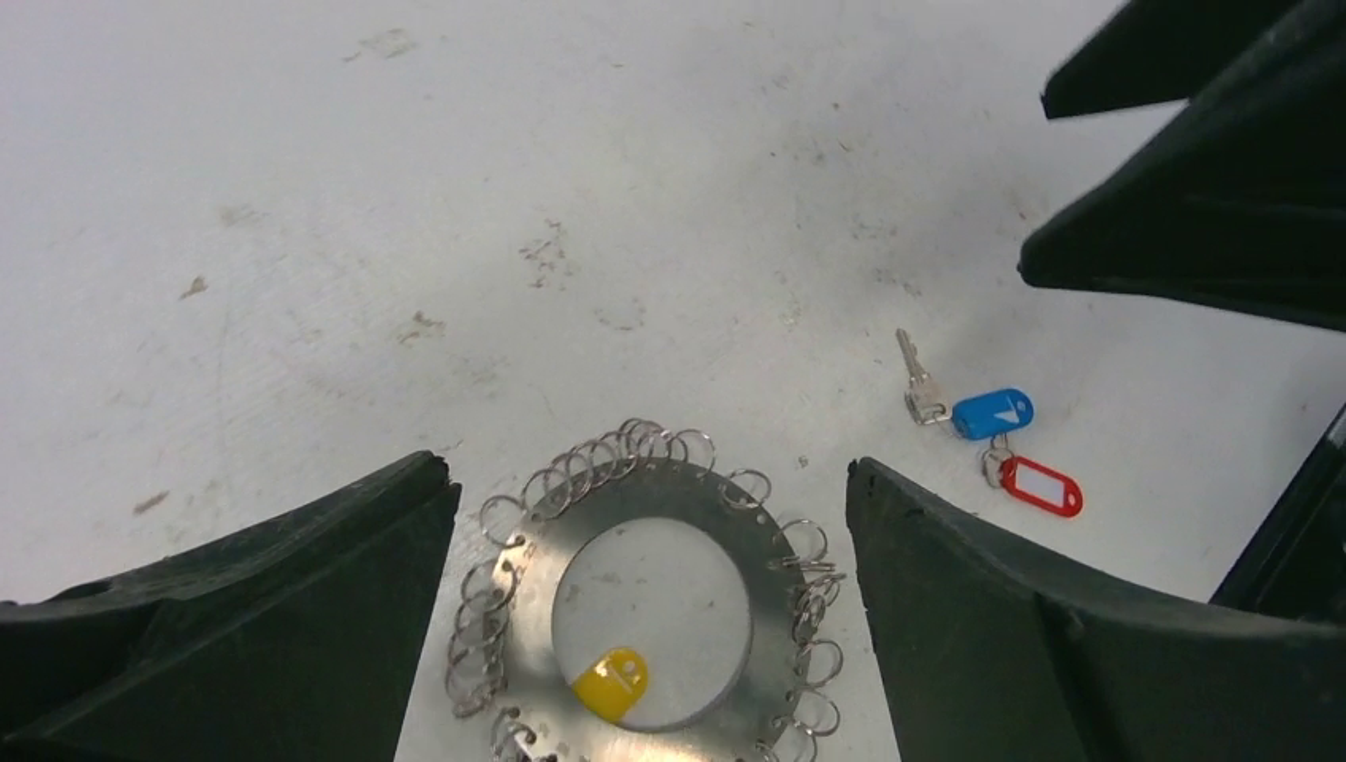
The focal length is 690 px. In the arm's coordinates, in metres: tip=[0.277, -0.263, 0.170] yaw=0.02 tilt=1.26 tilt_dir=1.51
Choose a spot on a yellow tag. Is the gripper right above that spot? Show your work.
Yellow tag: pixel (610, 686)
Spot straight below the gripper: (567, 554)
Gap right in the image ≈ 0.021 m
Gap up in the image ≈ -0.052 m
Image right, in the arm's axes = (cos(yaw), sin(yaw)) = (cos(0.02), sin(0.02)) = (1.000, 0.020)
Image up, in the arm's axes = (-sin(yaw), cos(yaw)) = (-0.020, 1.000)
Move = gap right × image right + gap up × image up = 0.021 × (1.000, 0.020) + (-0.052) × (-0.020, 1.000) = (0.022, -0.052) m
New position = tip + move = (0.277, -0.263) + (0.022, -0.052) = (0.299, -0.315) m
Length of the move = √(0.022² + (-0.052)²) = 0.056 m
Lined up (within 0.02 m)? 0.056 ≥ 0.02, so no
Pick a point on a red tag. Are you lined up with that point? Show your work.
Red tag: pixel (1040, 484)
Spot straight below the gripper: (567, 554)
Gap right in the image ≈ 0.241 m
Gap up in the image ≈ 0.043 m
Image right, in the arm's axes = (cos(yaw), sin(yaw)) = (cos(0.02), sin(0.02)) = (1.000, 0.020)
Image up, in the arm's axes = (-sin(yaw), cos(yaw)) = (-0.020, 1.000)
Move = gap right × image right + gap up × image up = 0.241 × (1.000, 0.020) + 0.043 × (-0.020, 1.000) = (0.240, 0.048) m
New position = tip + move = (0.277, -0.263) + (0.240, 0.048) = (0.517, -0.215) m
Length of the move = √(0.240² + 0.048²) = 0.245 m
Lined up (within 0.02 m)? 0.245 ≥ 0.02, so no
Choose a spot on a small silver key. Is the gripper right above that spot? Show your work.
Small silver key: pixel (927, 405)
Spot straight below the gripper: (567, 554)
Gap right in the image ≈ 0.181 m
Gap up in the image ≈ 0.081 m
Image right, in the arm's axes = (cos(yaw), sin(yaw)) = (cos(0.02), sin(0.02)) = (1.000, 0.020)
Image up, in the arm's axes = (-sin(yaw), cos(yaw)) = (-0.020, 1.000)
Move = gap right × image right + gap up × image up = 0.181 × (1.000, 0.020) + 0.081 × (-0.020, 1.000) = (0.179, 0.085) m
New position = tip + move = (0.277, -0.263) + (0.179, 0.085) = (0.456, -0.178) m
Length of the move = √(0.179² + 0.085²) = 0.198 m
Lined up (within 0.02 m)? 0.198 ≥ 0.02, so no
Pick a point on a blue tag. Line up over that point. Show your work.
Blue tag: pixel (992, 413)
Spot straight below the gripper: (567, 554)
Gap right in the image ≈ 0.217 m
Gap up in the image ≈ 0.079 m
Image right, in the arm's axes = (cos(yaw), sin(yaw)) = (cos(0.02), sin(0.02)) = (1.000, 0.020)
Image up, in the arm's axes = (-sin(yaw), cos(yaw)) = (-0.020, 1.000)
Move = gap right × image right + gap up × image up = 0.217 × (1.000, 0.020) + 0.079 × (-0.020, 1.000) = (0.215, 0.083) m
New position = tip + move = (0.277, -0.263) + (0.215, 0.083) = (0.492, -0.180) m
Length of the move = √(0.215² + 0.083²) = 0.230 m
Already lined up (within 0.02 m)? 0.230 ≥ 0.02, so no
